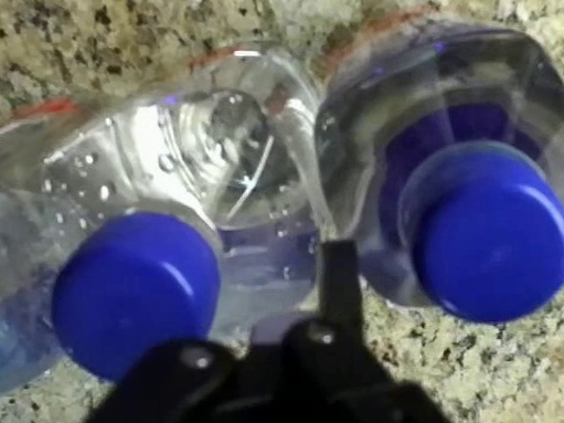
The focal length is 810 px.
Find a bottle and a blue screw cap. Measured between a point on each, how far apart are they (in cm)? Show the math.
Bottle: pixel (426, 196), depth ~ 14.9 cm
Blue screw cap: pixel (141, 278), depth ~ 14.8 cm
Difference across the image ~ 5.4 cm
Depth difference = 14.9 - 14.8 = 0.1 cm
Straight-line distance = sqrt(difference across the image**2 + depth difference**2) = sqrt(5.4**2 + 0.1**2) = 5.4 cm
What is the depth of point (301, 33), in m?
0.310
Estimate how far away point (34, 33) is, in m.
0.312
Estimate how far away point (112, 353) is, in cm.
15.1
